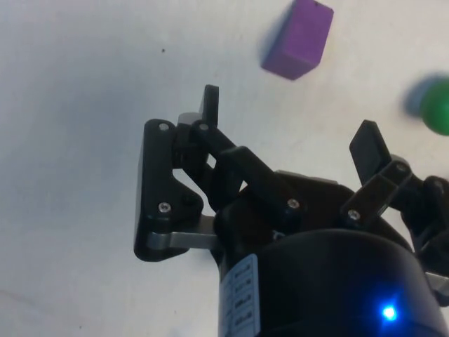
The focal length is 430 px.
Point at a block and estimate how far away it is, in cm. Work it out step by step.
Pixel: (298, 38)
Edges: (281, 30), (322, 51)
Apparent size = √((322 − 281)² + (51 − 30)²) = 46 px
True size ≈ 3.2 cm
Depth = focal length × true size / apparent size = 430 × 3.2 / 46 = 29.9 cm
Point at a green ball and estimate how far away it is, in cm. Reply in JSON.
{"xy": [438, 105], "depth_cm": 31.3}
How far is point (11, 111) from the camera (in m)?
0.340
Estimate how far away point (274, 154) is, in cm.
37.3
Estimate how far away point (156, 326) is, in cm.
55.7
